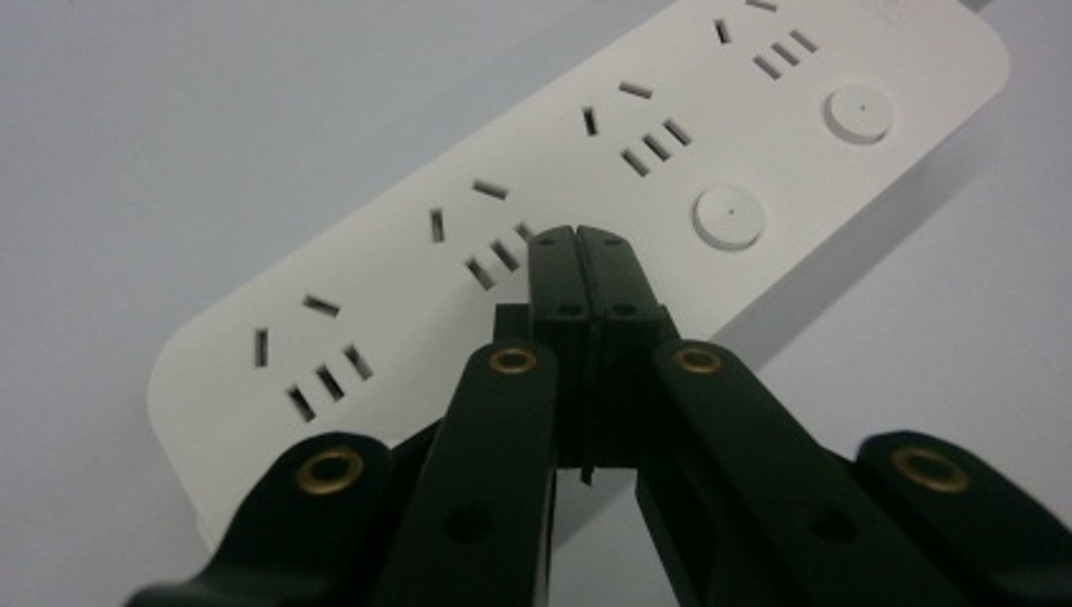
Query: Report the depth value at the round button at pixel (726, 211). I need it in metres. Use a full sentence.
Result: The estimated depth of the round button at pixel (726, 211) from the camera is 0.12 m.
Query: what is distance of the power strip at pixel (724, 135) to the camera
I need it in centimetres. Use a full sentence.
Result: From the viewpoint of this photo, the power strip at pixel (724, 135) is 12 cm away.
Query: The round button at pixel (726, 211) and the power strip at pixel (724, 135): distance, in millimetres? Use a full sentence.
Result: The direct distance between the round button at pixel (726, 211) and the power strip at pixel (724, 135) works out to 20 mm.
